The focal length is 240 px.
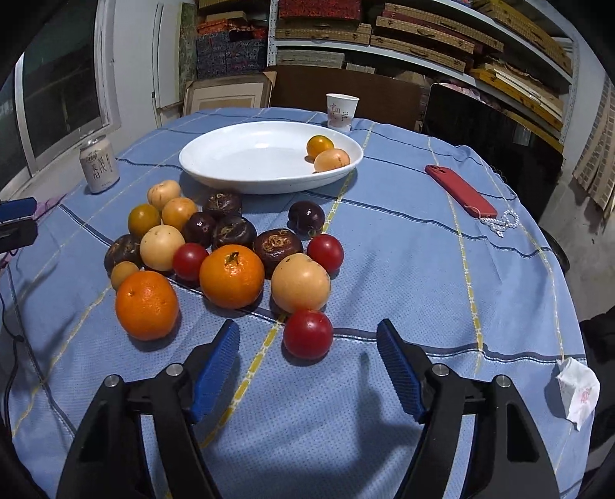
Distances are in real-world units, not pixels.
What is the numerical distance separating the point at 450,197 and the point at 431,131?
987 millimetres

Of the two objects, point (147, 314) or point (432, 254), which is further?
point (432, 254)

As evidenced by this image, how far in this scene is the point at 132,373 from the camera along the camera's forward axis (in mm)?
116

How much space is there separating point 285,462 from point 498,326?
200 mm

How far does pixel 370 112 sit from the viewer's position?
3.545 feet

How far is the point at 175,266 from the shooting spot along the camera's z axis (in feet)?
0.535

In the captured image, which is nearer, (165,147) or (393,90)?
(165,147)

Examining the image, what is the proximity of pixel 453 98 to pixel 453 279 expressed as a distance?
3.948 feet

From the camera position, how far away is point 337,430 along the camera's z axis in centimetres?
10.9

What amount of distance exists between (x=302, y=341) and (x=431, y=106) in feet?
4.271

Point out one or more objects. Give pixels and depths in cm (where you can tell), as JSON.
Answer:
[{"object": "red tomato", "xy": [308, 333], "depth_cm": 13.0}, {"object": "beaded charm", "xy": [504, 222], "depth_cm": 27.6}, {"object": "crumpled white paper scrap", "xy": [578, 392]}, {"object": "flat red phone", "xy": [461, 190], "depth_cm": 31.9}]

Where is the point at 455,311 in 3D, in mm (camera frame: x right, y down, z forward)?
(124, 42, 170)

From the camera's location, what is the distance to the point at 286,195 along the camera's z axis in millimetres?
267

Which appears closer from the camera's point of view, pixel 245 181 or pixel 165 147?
pixel 245 181

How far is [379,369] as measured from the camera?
13.7 centimetres

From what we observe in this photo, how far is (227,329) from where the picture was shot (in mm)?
101

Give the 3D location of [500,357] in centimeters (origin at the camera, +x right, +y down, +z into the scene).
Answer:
(16.0, 8.0, 13.6)

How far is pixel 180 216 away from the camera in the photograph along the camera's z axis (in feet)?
0.654
